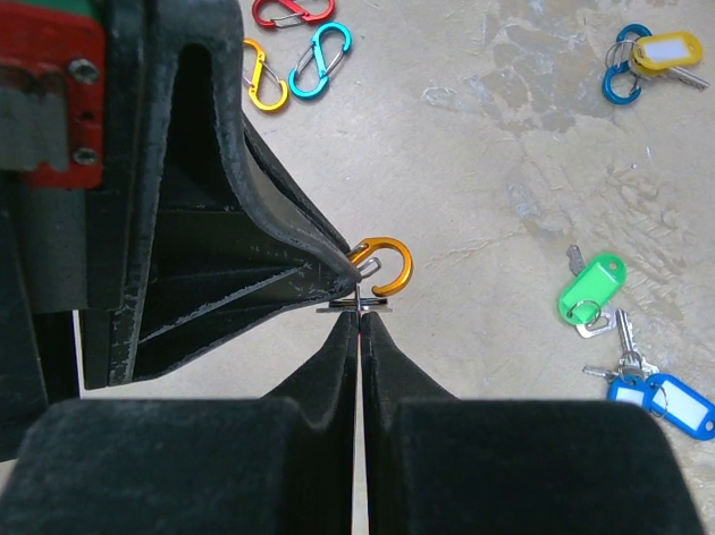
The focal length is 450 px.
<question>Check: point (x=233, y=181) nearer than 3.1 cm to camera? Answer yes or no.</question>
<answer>No</answer>
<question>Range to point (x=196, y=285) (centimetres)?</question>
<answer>It's about 10.9 cm away.</answer>
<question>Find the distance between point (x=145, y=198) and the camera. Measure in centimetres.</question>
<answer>Close to 6.4 cm.</answer>
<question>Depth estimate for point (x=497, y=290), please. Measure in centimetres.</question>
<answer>25.7 cm or so.</answer>
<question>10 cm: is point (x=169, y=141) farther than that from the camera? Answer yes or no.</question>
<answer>No</answer>
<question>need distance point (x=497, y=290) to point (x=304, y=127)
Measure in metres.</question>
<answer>Somewhere around 0.151 m.</answer>
